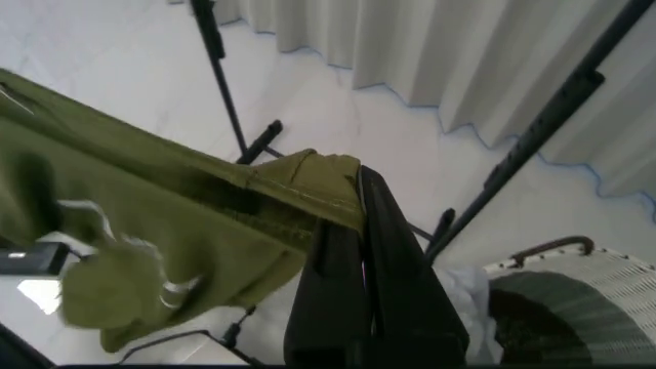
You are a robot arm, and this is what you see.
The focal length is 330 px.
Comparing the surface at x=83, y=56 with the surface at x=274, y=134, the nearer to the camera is the surface at x=274, y=134.
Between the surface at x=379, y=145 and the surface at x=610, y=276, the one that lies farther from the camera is the surface at x=379, y=145.
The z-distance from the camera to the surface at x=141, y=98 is 1.38 m.
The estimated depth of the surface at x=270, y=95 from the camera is 1.40 m.
